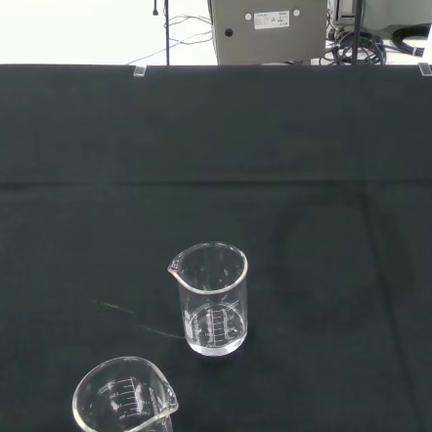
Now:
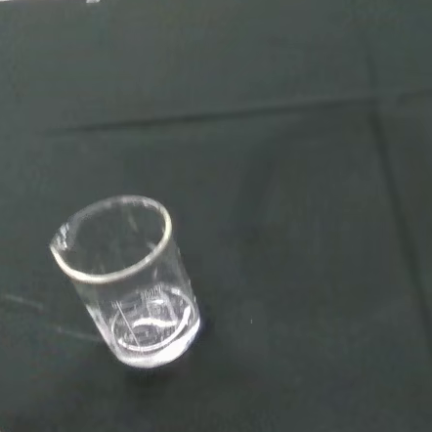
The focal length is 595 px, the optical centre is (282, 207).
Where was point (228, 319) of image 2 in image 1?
[265, 329]
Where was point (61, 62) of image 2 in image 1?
[119, 125]
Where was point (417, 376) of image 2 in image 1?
[390, 372]
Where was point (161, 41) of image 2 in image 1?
[198, 117]
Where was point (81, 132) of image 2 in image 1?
[144, 185]
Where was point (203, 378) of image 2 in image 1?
[252, 366]
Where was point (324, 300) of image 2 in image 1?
[329, 321]
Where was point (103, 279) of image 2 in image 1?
[206, 294]
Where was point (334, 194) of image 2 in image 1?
[334, 249]
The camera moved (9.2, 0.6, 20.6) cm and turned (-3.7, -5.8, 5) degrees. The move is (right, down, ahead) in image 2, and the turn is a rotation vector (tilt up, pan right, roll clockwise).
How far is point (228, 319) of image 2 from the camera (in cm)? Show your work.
Same point in image 1: (265, 329)
Lens distortion: small
Corrected for the turn = (265, 329) rotated by (3.7, 5.8, -5) degrees = (334, 288)
Disparity in x = 334 − 228 = 106 px
Pixels from centre = 334 − 282 = 52 px
Depth = (focal length × move right − pixels from centre × move ahead) ÷ disparity = (595 × 9.2 − 52 × 20.6) ÷ 106 = (5474 − 1071.2) ÷ 106 = 4402.8 ÷ 106 = 41.5 cm
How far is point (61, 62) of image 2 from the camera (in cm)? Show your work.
Same point in image 1: (119, 125)
Lens distortion: small
Corrected for the turn = (119, 125) rotated by (3.7, 5.8, -5) degrees = (173, 100)
Disparity in x = 173 − 61 = 112 px
Pixels from centre = 173 − 282 = -109 px
Depth = (focal length × move right − pixels from centre × move ahead) ÷ disparity = (595 × 9.2 − (-109) × 20.6) ÷ 112 = (5474 − (-2245.4)) ÷ 112 = 7719.4 ÷ 112 = 68.9 cm
